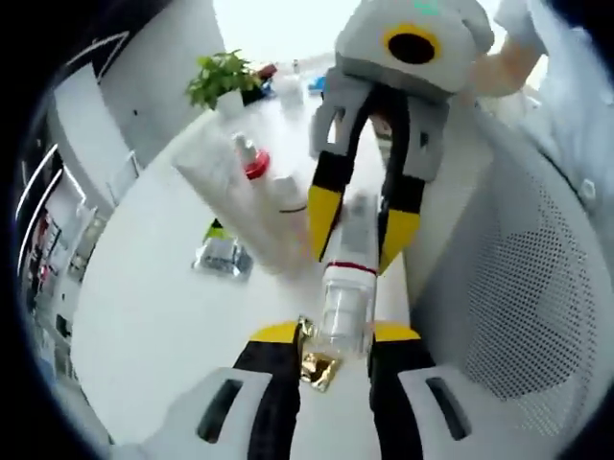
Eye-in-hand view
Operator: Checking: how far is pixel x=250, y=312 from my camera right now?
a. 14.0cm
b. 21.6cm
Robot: b
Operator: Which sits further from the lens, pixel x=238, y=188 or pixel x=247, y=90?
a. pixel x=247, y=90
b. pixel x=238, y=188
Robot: a
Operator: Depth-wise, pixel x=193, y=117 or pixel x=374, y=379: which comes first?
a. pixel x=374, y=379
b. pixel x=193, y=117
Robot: a
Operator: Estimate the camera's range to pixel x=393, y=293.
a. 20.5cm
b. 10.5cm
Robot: a
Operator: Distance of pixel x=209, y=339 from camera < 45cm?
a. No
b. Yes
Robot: b
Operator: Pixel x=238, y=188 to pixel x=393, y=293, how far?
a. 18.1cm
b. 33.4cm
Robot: a
